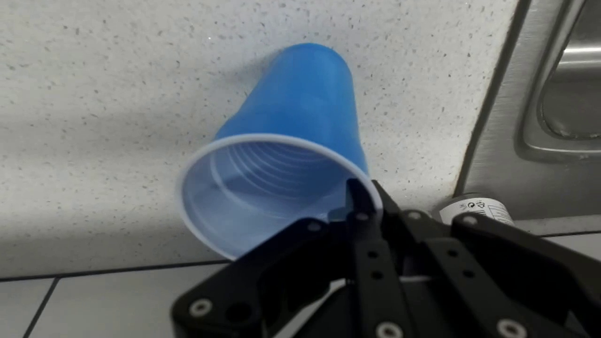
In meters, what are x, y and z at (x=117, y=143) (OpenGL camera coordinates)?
(-0.140, 0.016, -0.259)

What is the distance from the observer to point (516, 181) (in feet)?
1.055

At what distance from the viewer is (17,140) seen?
0.819 ft

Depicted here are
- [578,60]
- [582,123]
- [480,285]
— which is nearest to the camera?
[480,285]

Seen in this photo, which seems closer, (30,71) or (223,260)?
(30,71)

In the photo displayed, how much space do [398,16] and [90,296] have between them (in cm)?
36.3

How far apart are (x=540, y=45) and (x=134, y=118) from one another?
11.46 inches

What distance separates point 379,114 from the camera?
263mm

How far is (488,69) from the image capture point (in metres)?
0.248

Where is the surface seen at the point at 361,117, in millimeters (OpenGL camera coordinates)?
(44, 36, -264)

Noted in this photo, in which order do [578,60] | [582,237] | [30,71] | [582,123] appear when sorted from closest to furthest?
[30,71] < [578,60] < [582,123] < [582,237]

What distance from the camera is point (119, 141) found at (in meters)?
0.257

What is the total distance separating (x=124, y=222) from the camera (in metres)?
0.310

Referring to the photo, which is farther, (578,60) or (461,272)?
(578,60)

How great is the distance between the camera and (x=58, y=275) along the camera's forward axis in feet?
1.138

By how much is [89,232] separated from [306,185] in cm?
23.4

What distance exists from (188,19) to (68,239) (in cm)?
24.2

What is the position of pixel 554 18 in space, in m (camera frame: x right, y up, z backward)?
(0.166, 0.097, -0.227)

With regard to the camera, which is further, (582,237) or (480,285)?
(582,237)

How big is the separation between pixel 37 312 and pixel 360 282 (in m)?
0.368

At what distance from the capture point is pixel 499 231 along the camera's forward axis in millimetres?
115

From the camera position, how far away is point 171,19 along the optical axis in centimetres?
20.8

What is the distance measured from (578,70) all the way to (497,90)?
0.062 meters
